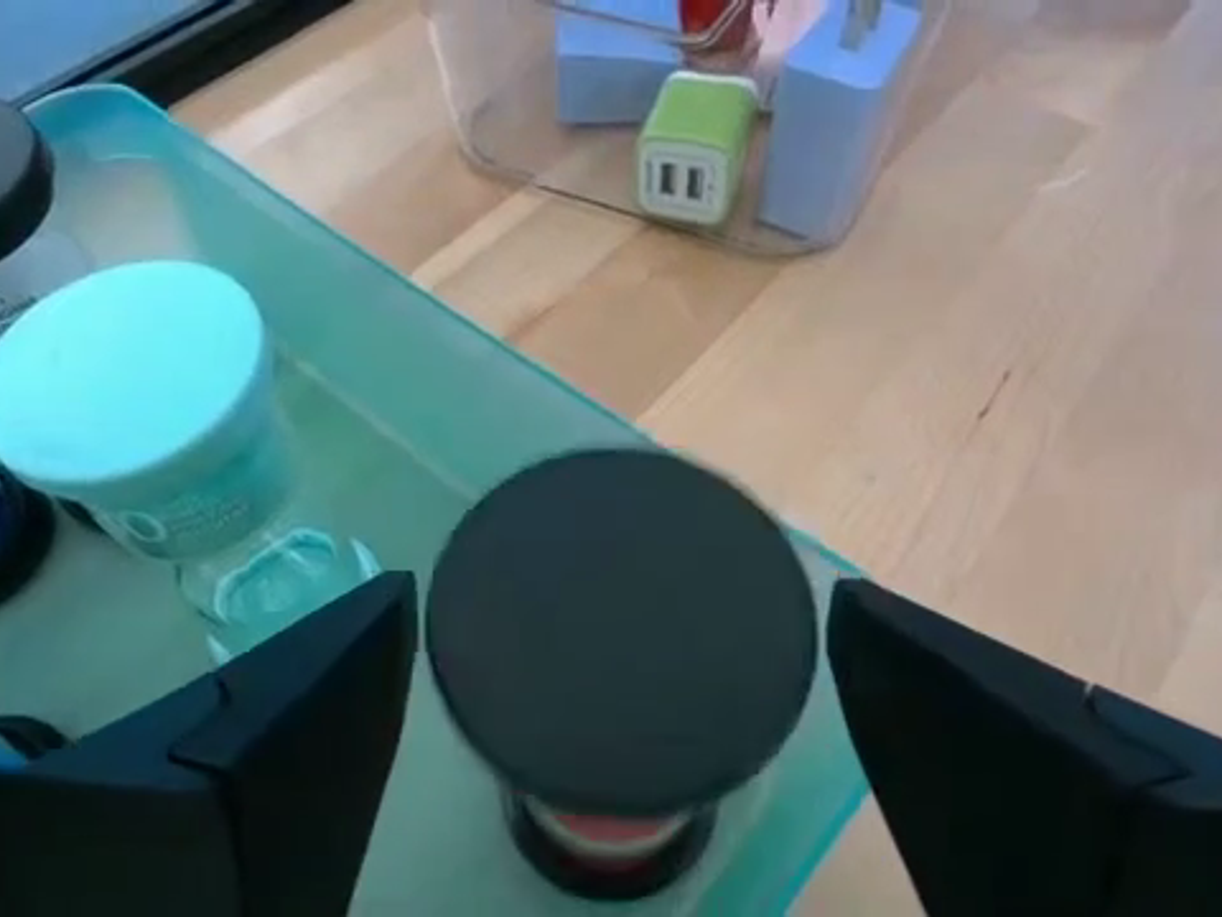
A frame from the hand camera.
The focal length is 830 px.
Would a person facing the camera see the blue block at pixel (836, 100) to the right of the round black cap at pixel (622, 615)?
No
If the screen darkens row by row starting at the bottom, which of the blue block at pixel (836, 100) or the round black cap at pixel (622, 615) goes dark first?
The round black cap
If your eyes travel down the frame, which of the blue block at pixel (836, 100) or the round black cap at pixel (622, 615) is the final one they meet?
The round black cap
Moving the blue block at pixel (836, 100) and the round black cap at pixel (622, 615) only sideways so that one eclipses the other as seen from the camera, which does the eclipsing, the blue block at pixel (836, 100) or the round black cap at pixel (622, 615)?
The round black cap
Suppose the round black cap at pixel (622, 615) and the blue block at pixel (836, 100) switched positions. On which side of the blue block at pixel (836, 100) would the round black cap at pixel (622, 615) then be, right or left?
Right
